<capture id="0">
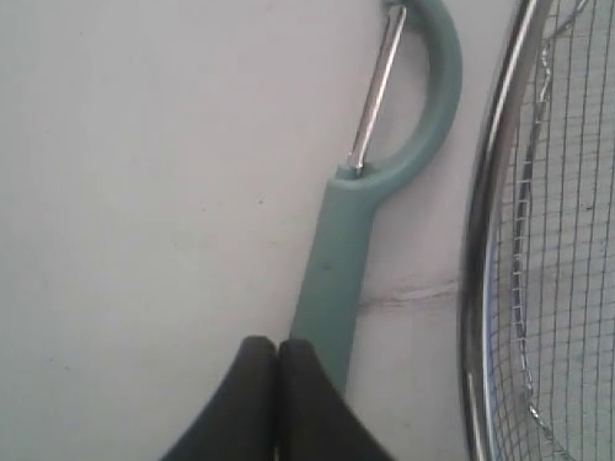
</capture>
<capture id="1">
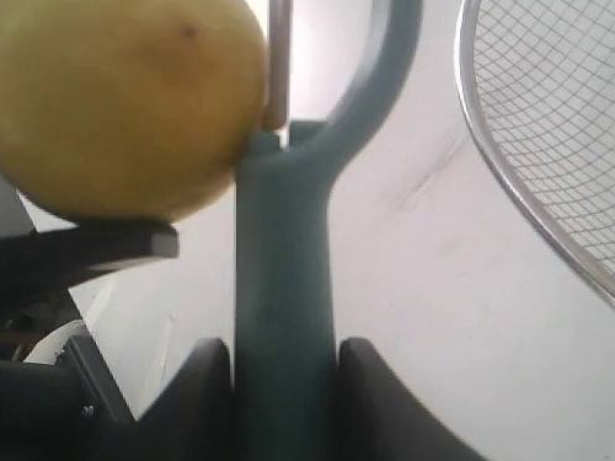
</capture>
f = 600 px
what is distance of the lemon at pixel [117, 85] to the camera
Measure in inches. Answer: Approx. 3.8 inches
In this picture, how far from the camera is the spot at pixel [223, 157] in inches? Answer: Approx. 4.3 inches
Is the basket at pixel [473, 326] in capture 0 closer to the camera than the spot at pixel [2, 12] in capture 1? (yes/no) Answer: No
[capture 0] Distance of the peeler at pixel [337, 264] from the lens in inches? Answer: Approx. 7.6 inches
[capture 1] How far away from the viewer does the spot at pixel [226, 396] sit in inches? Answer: Approx. 4.3 inches
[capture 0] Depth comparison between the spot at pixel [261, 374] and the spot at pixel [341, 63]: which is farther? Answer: The spot at pixel [341, 63]
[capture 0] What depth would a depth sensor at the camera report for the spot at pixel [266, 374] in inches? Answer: Approx. 4.0 inches
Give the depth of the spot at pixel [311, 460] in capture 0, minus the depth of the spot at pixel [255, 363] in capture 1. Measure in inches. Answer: -0.9 inches
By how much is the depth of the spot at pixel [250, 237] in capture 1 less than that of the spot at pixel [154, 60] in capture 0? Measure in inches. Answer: 3.1 inches
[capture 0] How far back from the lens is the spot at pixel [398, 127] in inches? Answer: Approx. 8.0 inches
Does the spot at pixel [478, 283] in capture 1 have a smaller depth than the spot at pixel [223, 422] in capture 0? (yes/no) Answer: No
